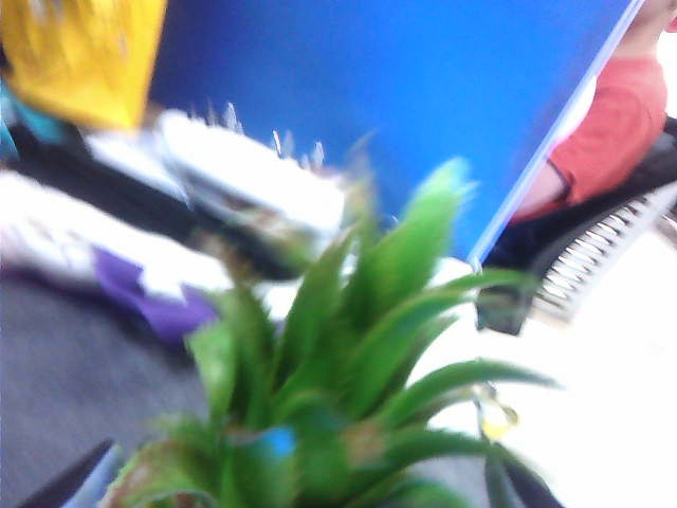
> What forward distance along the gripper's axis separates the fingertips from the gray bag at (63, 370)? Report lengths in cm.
Around 13.3 centimetres
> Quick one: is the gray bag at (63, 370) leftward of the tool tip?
Yes
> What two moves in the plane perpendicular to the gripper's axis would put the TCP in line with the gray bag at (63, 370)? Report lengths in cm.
Left by 14.6 centimetres; down by 10.3 centimetres
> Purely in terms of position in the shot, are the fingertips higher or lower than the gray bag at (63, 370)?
Lower
